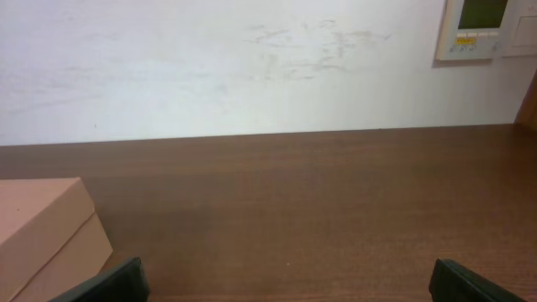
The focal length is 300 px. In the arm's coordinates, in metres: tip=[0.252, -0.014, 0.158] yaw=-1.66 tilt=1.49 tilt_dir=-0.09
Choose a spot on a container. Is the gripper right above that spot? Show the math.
Container: pixel (41, 239)
Where the gripper would land: below the image
Offset right in the image ≈ -0.205 m
Offset up in the image ≈ 0.112 m
Image right, in the arm's axes = (cos(yaw), sin(yaw)) = (cos(-1.66), sin(-1.66)) = (-0.089, -0.996)
Image up, in the arm's axes = (-sin(yaw), cos(yaw)) = (0.996, -0.089)
Move = offset right · image right + offset up · image up = -0.205 · (-0.089, -0.996) + 0.112 · (0.996, -0.089) = (0.130, 0.194) m
New position = tip + move = (0.252, -0.014) + (0.130, 0.194) = (0.382, 0.180) m
Distance to move = √(0.130² + 0.194²) = 0.234 m
Lined up (within 0.02 m)? 0.234 ≥ 0.02, so no
